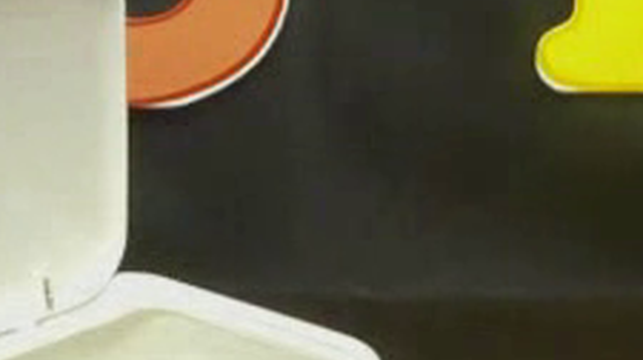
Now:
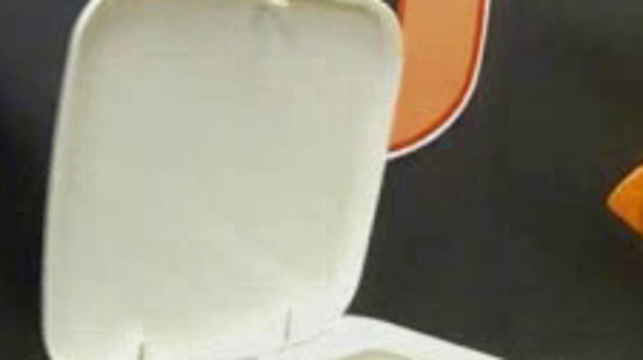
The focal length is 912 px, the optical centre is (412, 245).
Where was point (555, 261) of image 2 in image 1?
[404, 180]
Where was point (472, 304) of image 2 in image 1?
[327, 233]
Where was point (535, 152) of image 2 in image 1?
[363, 66]
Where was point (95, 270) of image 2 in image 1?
out of view
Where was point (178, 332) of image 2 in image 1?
out of view
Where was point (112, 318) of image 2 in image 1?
out of view
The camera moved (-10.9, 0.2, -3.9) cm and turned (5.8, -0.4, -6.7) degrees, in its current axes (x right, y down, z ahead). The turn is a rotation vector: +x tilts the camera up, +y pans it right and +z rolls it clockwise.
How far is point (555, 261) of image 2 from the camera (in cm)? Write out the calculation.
In image 1: (404, 180)
Lens distortion: too large to triangulate
Estimated depth: about 68.8 cm
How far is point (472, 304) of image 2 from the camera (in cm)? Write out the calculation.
In image 1: (327, 233)
Lens distortion: too large to triangulate
Estimated depth: about 70.3 cm
